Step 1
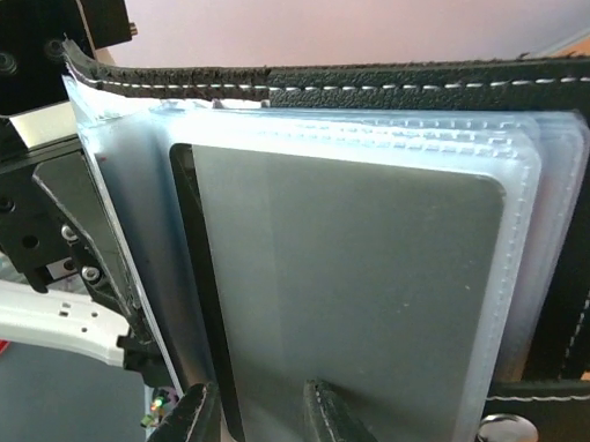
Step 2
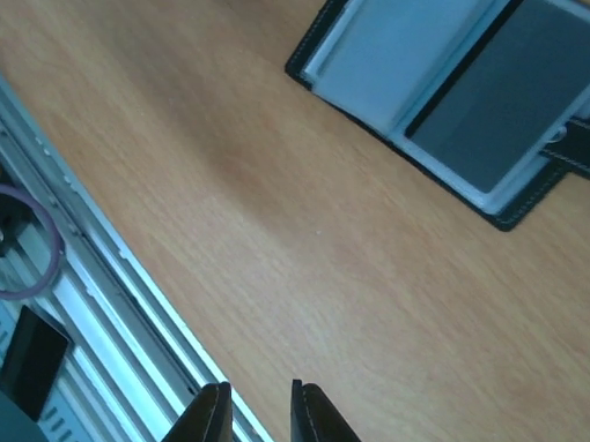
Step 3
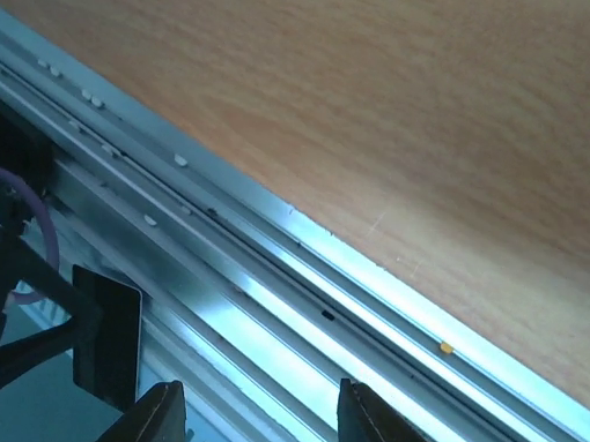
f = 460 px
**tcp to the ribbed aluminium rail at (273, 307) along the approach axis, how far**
110 millimeters

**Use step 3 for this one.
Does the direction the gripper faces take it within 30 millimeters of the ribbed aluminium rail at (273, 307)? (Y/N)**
N

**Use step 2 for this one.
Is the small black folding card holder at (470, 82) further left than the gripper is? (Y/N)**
N

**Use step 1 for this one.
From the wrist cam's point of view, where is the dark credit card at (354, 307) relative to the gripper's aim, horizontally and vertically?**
17 millimeters right and 26 millimeters up

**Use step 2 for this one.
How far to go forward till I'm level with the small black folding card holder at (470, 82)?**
168 millimeters

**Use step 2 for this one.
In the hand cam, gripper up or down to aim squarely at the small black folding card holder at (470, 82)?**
Up

